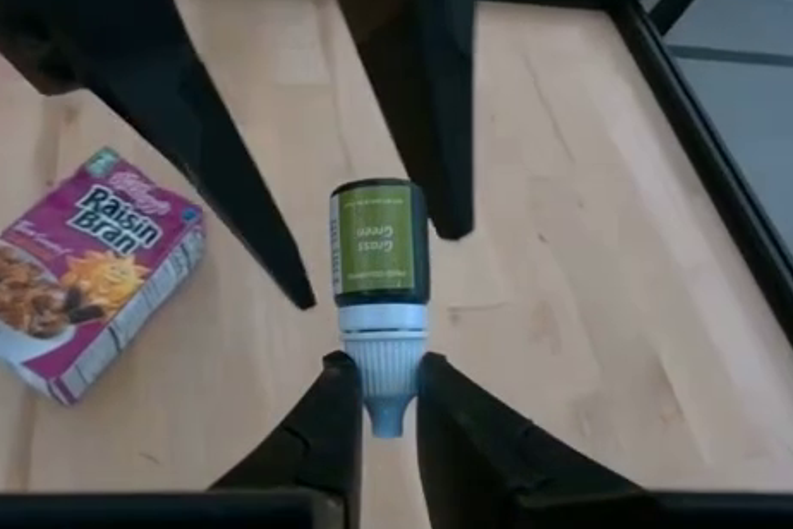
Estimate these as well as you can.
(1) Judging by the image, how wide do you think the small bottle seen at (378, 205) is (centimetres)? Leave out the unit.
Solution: 1.6
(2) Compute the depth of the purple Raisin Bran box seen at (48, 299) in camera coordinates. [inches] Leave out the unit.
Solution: 10.2
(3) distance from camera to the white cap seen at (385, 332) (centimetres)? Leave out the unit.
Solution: 10.0
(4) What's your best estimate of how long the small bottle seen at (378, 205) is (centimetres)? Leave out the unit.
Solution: 4.8
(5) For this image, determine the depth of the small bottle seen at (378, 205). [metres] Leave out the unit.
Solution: 0.103
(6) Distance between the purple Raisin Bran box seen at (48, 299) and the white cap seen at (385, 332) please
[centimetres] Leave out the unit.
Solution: 21.2
